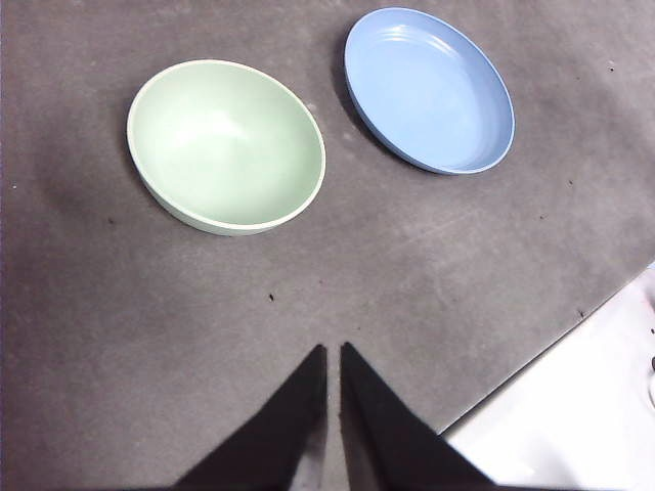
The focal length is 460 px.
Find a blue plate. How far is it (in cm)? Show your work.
Pixel: (430, 90)
Edge pixels: (356, 21), (497, 163)
Apparent size = √((497 - 356)² + (163 - 21)²) = 200 px
Real size ≈ 20.2 cm
Distance from the camera = focal length · real size / apparent size = 460 · 20.2 / 200 = 46.5 cm
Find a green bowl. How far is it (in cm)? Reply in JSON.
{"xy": [225, 145], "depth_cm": 37.6}
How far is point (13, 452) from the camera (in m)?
0.259
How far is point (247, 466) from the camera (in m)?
0.071
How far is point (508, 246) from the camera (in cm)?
47.1
